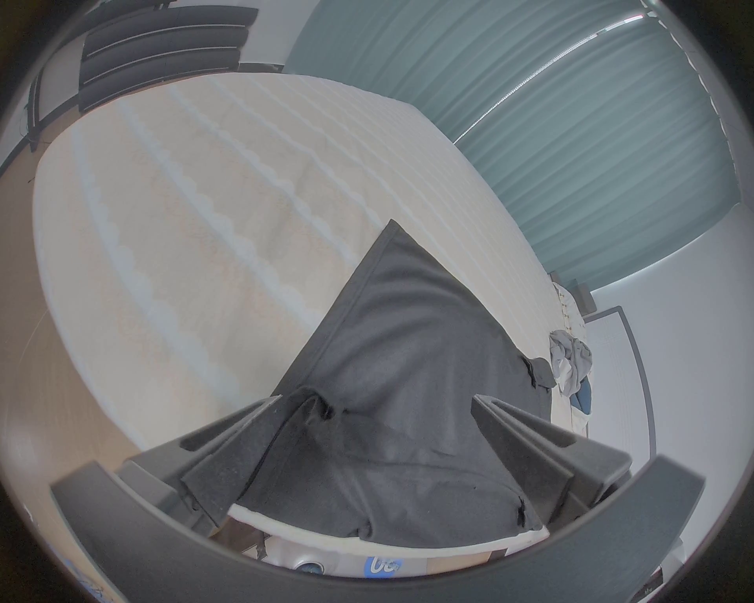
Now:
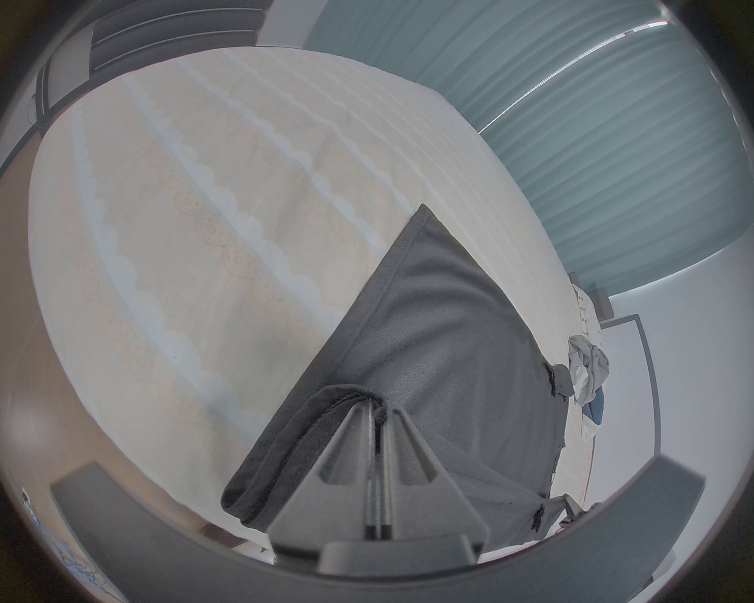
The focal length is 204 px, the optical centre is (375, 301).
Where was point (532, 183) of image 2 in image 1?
[508, 188]
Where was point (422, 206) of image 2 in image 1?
[391, 221]
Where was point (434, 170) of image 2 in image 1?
[405, 186]
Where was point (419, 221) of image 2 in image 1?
[388, 235]
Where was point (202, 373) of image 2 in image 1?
[210, 364]
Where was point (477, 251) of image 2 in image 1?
[446, 257]
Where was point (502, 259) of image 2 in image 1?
[472, 263]
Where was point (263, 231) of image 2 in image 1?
[256, 250]
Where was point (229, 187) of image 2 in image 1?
[225, 214]
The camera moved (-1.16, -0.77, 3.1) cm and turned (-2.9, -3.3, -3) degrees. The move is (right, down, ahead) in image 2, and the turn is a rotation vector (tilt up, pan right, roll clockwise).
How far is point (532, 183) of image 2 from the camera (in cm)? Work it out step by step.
Match in image 1: (508, 188)
Lens distortion: too large to triangulate
Depth ~ 104.6 cm
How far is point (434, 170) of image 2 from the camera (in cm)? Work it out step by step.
Match in image 1: (405, 186)
Lens distortion: too large to triangulate
Depth ~ 28.9 cm
